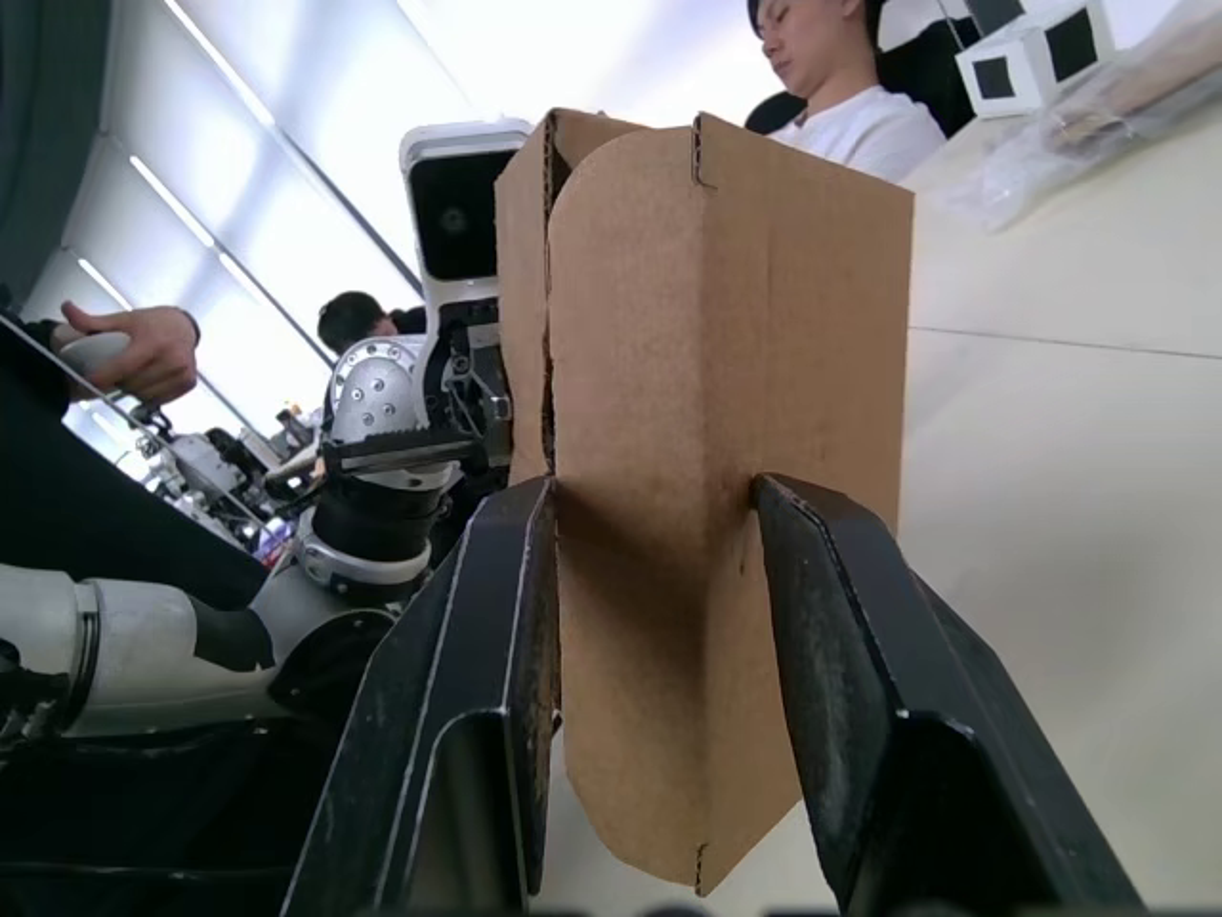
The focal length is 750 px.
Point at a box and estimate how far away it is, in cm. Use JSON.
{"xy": [707, 277], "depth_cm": 9.0}
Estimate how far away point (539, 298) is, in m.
0.11
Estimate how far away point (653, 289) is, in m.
0.09
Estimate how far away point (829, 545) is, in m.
0.07
